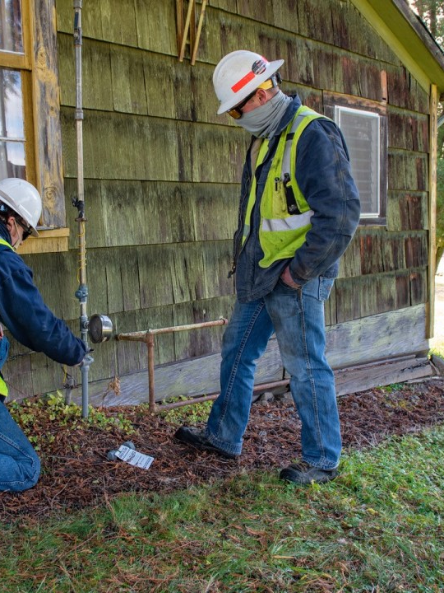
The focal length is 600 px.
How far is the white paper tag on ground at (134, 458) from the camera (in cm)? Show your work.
Edge pixels: (116, 450), (151, 465)
Real size: about 20.5 cm
Size in pixels = sqrt((151 - 116)^2 + (465 - 450)^2) = 38 px
Depth = focal length * real size / size in pixels = 600 * 20.5 / 38 = 323.7 cm
